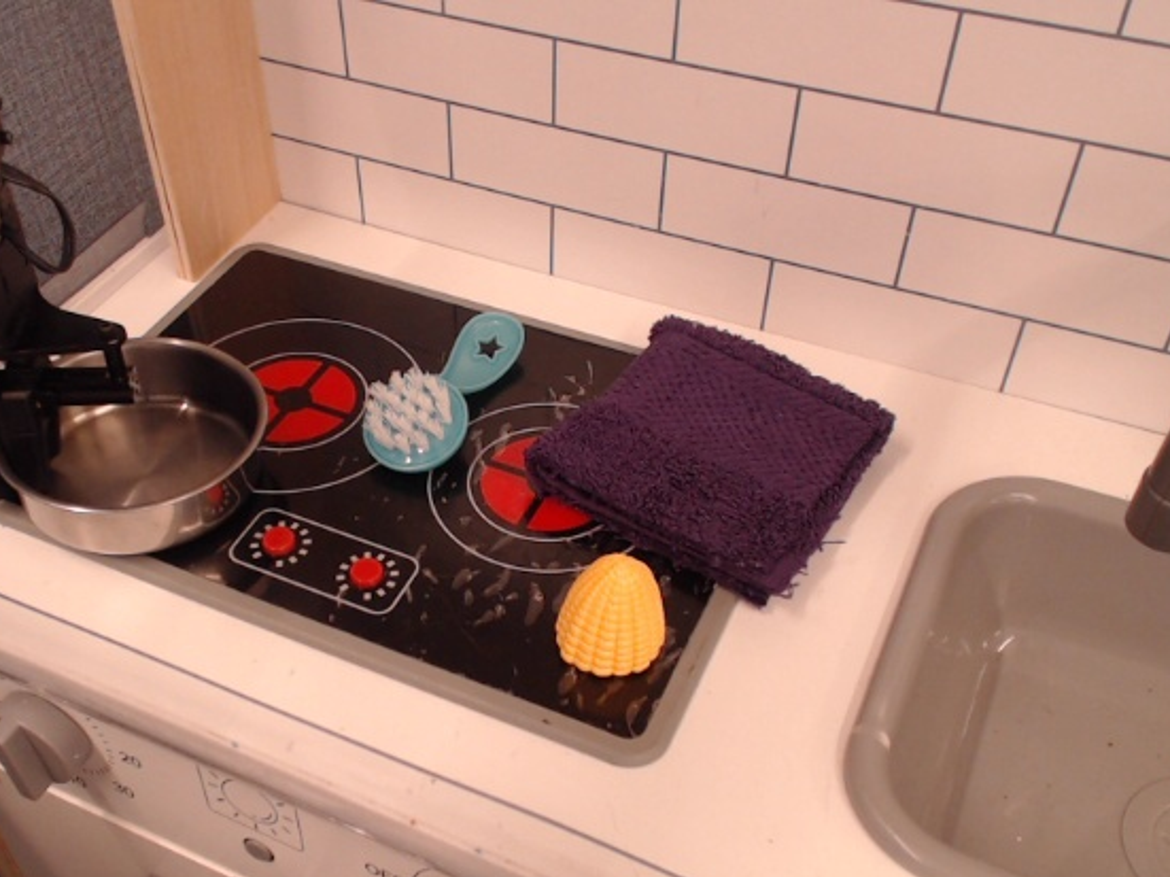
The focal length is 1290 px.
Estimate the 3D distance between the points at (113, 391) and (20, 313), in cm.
4.1
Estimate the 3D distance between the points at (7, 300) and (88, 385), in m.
0.039
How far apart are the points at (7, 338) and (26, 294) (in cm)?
2.7
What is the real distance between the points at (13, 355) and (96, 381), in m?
0.029
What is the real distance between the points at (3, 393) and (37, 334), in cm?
2.8
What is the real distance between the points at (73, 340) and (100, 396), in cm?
2.4
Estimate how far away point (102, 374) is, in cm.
46.1
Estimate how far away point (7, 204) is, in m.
0.444
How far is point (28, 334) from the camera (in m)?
0.449
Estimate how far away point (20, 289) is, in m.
0.454
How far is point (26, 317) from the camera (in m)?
0.456
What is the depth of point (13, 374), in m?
0.461
